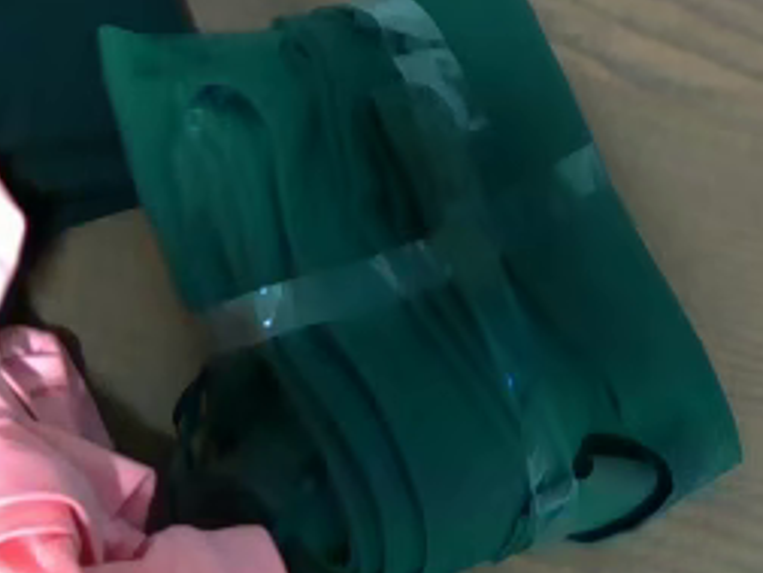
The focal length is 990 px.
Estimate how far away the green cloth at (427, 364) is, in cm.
25.2
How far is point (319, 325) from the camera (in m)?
0.243
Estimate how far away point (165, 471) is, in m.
0.271
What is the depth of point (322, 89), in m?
0.249
